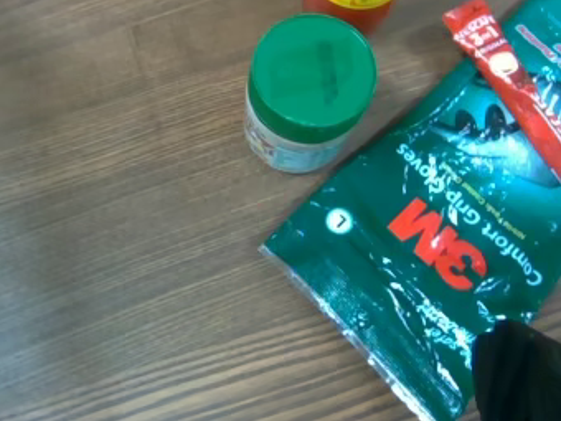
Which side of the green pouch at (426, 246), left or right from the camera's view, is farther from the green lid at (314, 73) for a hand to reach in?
Right
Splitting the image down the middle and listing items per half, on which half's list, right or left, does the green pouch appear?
Right
